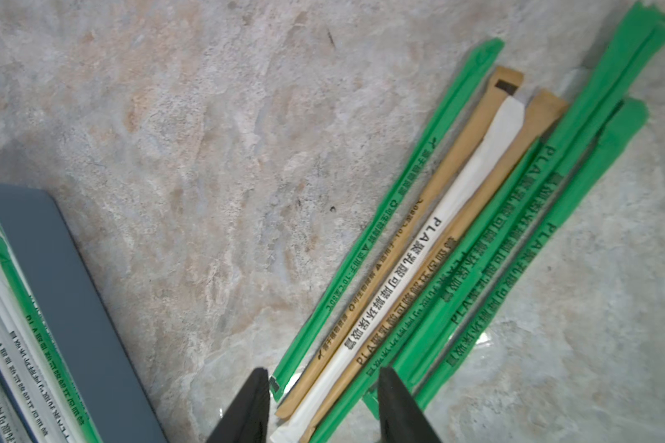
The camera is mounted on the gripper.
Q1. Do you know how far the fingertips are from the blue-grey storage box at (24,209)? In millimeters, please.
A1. 238mm

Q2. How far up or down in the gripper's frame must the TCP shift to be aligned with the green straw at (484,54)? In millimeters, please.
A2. up by 96mm

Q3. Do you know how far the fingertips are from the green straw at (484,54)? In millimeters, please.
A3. 161mm

